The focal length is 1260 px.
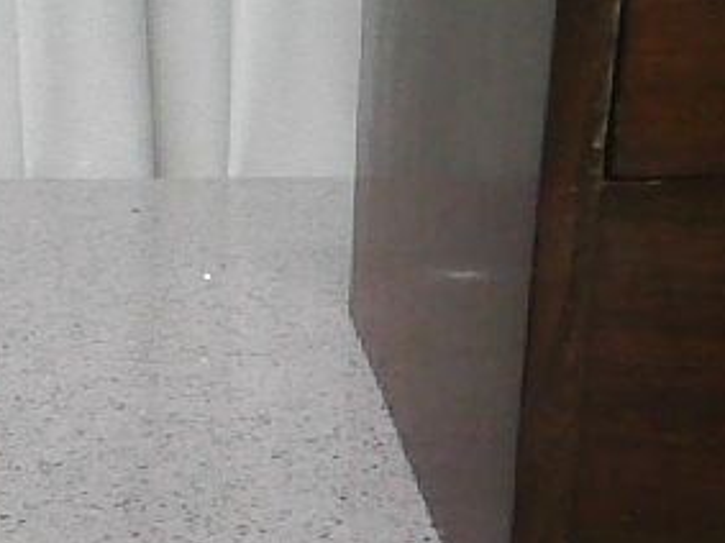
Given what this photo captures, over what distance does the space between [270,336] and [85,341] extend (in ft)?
0.242

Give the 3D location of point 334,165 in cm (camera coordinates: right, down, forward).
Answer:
(-1.7, -6.5, 77.4)

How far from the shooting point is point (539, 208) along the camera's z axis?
257mm

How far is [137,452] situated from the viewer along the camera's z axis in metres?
0.397

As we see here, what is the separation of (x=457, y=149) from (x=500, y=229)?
0.050 m

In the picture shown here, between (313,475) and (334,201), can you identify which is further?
(334,201)

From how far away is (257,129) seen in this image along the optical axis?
76.0 centimetres

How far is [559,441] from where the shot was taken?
0.887ft

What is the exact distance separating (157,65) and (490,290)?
1.633 feet

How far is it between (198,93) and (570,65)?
0.531 m

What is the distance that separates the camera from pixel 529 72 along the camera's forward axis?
0.262 m

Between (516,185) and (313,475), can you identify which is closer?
(516,185)

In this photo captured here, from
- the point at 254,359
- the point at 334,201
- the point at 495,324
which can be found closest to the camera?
the point at 495,324

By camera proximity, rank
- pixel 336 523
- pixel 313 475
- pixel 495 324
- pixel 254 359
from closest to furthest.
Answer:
pixel 495 324
pixel 336 523
pixel 313 475
pixel 254 359

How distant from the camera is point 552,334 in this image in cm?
26.3

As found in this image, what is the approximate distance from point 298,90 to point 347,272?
0.203m

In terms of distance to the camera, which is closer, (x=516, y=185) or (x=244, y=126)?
(x=516, y=185)

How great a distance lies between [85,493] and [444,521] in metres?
0.107

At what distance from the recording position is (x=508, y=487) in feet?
0.908

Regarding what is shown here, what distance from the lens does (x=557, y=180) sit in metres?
0.255

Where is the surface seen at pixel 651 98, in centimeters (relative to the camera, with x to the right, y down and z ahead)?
(5.4, -3.3, 25.2)

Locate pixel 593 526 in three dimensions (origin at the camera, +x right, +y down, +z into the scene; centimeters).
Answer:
(4.9, 5.5, 27.8)

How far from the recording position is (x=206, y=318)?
52.1 cm
